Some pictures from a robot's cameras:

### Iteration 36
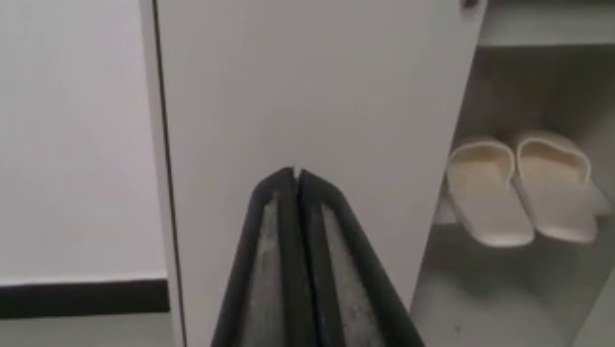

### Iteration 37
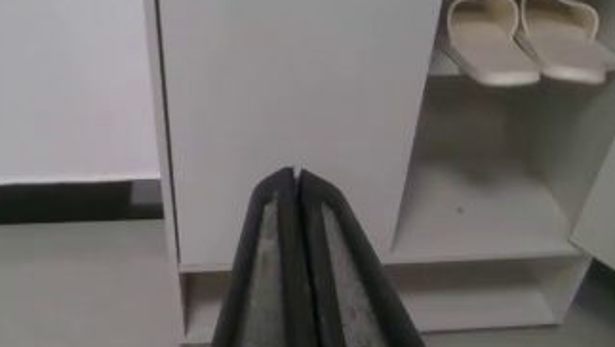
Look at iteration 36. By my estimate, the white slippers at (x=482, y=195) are 70.6cm from the camera.
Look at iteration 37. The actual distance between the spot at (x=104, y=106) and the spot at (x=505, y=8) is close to 52.1cm.

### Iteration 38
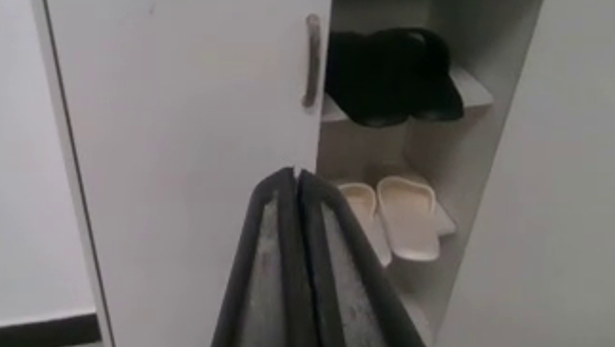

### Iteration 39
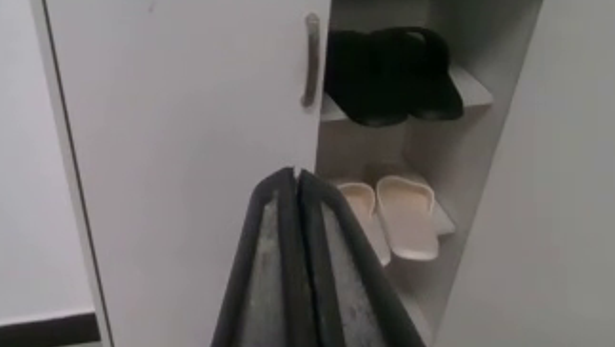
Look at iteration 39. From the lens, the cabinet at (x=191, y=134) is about 58.4cm away.
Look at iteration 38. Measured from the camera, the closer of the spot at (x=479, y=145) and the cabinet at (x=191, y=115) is the cabinet at (x=191, y=115).
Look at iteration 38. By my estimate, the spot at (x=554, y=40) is 65.5cm from the camera.
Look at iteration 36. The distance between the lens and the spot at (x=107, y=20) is 70.8cm.
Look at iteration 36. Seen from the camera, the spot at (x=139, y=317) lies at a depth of 97.1cm.
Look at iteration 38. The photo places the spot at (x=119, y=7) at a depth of 49.3cm.
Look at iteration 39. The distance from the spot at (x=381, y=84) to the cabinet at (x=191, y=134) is 25.6cm.
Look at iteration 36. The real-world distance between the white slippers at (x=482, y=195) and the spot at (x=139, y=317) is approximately 57.0cm.
